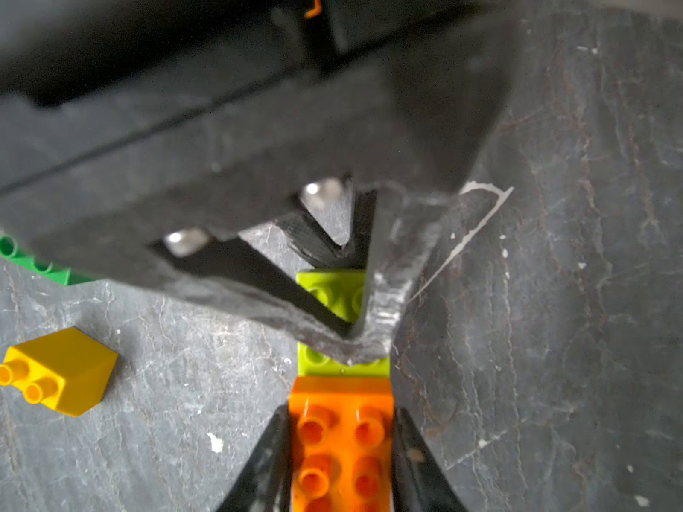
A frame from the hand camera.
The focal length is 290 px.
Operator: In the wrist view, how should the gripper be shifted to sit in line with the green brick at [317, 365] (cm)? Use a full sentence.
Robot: The sideways and vertical offset from the gripper's axis to the green brick at [317, 365] is 1.0 centimeters left and 1.9 centimeters up.
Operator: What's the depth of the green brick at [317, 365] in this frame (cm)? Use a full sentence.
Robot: The range from the camera to the green brick at [317, 365] is 9.1 centimeters.
